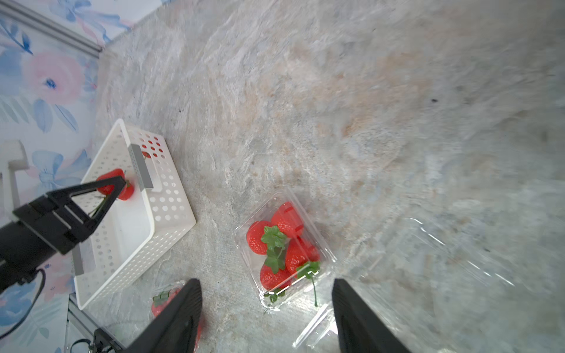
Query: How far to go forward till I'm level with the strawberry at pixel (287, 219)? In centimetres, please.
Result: 11.4
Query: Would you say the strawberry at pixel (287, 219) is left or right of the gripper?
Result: right
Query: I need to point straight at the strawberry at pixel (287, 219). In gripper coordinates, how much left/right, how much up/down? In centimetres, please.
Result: 1.8 to the right / 5.0 down
